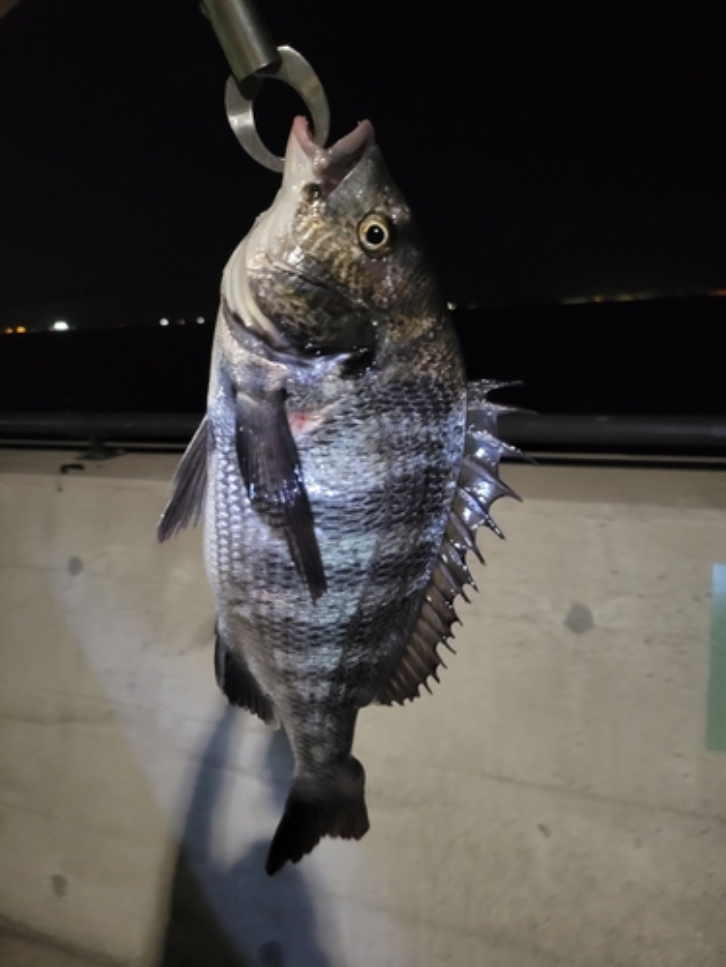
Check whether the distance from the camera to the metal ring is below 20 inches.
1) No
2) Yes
2)
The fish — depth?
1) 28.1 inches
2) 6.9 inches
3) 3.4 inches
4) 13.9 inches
4)
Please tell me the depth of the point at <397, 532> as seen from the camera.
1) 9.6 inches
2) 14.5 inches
2)
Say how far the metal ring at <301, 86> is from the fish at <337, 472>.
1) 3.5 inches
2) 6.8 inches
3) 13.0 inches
2)
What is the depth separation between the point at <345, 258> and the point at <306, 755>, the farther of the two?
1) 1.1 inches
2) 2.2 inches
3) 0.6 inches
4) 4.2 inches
2)
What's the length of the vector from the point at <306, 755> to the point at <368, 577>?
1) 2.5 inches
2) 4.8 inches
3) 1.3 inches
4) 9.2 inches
2)
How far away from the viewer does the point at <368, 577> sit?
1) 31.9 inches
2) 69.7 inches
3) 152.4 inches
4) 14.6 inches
4)
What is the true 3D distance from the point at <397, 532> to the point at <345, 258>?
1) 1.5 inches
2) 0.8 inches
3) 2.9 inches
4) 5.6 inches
4)
